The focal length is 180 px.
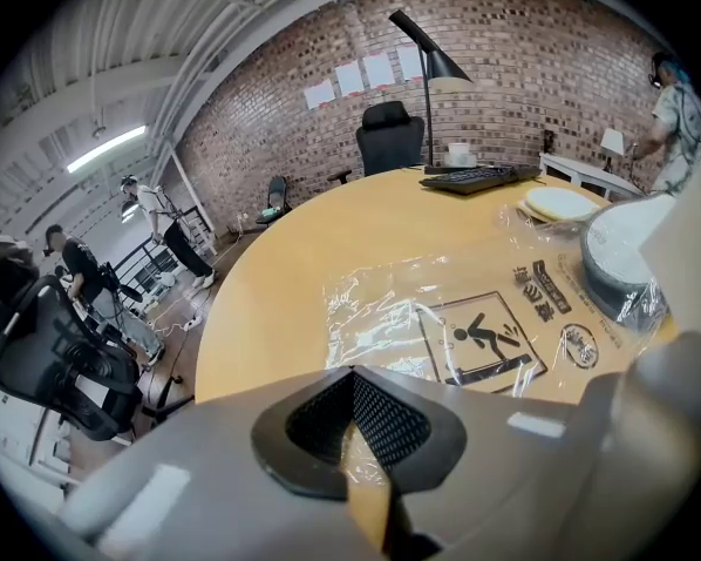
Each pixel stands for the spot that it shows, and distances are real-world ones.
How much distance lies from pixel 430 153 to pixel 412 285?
0.540m

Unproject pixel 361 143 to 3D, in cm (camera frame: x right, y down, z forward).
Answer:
(8.9, -106.2, 117.3)

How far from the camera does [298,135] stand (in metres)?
1.576

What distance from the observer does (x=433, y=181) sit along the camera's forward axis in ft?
1.092

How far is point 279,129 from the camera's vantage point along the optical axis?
1574 millimetres

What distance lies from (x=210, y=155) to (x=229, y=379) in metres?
3.673

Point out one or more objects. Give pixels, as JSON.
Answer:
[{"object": "bag", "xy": [469, 326]}, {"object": "slipper", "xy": [632, 261]}]

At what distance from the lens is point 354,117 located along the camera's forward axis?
1292 millimetres

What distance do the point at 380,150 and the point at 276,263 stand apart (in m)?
1.335

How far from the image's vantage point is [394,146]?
108.5 centimetres

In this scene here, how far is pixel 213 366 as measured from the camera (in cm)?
14.2

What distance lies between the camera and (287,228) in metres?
0.384

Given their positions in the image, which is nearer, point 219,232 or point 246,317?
point 246,317

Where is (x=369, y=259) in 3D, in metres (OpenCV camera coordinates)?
(0.023, -0.024, 0.208)

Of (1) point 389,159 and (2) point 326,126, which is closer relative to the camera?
(1) point 389,159

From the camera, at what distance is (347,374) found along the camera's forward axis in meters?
0.096

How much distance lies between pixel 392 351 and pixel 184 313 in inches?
101.55

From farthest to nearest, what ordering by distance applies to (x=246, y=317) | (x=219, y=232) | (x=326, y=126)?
1. (x=219, y=232)
2. (x=326, y=126)
3. (x=246, y=317)
